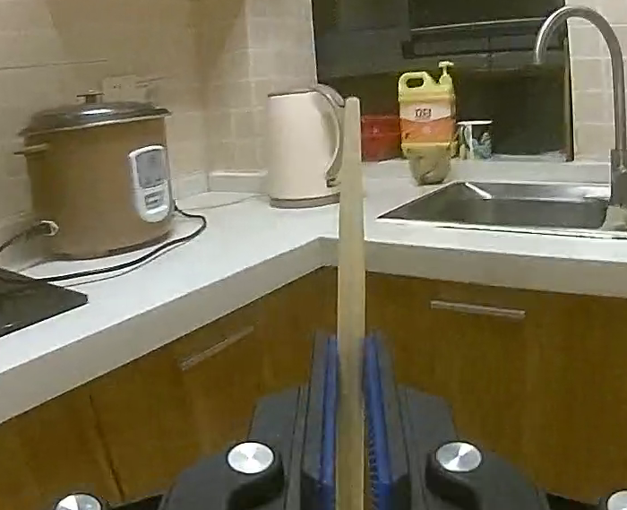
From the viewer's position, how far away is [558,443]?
2.471ft

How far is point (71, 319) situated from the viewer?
596 mm

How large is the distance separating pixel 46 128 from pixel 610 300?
87.7 cm

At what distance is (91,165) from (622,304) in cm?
80.4

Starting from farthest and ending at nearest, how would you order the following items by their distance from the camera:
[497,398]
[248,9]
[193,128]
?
[193,128]
[248,9]
[497,398]

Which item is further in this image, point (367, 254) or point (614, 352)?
point (367, 254)

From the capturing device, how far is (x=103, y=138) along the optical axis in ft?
2.664

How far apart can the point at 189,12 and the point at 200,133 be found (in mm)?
333

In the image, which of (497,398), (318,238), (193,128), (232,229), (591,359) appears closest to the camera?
(591,359)

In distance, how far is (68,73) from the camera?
1086mm

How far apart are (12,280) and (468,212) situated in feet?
2.621

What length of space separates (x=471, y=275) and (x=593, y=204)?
0.430 metres

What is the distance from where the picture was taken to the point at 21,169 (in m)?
1.026

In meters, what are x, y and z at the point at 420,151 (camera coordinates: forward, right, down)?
(1.342, 0.267, -0.259)

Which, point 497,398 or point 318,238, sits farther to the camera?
point 318,238

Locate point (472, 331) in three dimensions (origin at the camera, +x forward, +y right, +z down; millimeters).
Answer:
(787, 234, 115)

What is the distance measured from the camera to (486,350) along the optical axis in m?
0.782

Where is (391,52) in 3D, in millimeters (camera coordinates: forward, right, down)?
(1410, 208, -547)

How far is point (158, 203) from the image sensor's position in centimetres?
89.6

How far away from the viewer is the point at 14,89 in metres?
0.985

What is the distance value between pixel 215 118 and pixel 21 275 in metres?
0.782

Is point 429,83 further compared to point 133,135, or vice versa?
point 429,83

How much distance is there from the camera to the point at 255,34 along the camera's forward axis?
1.298 meters
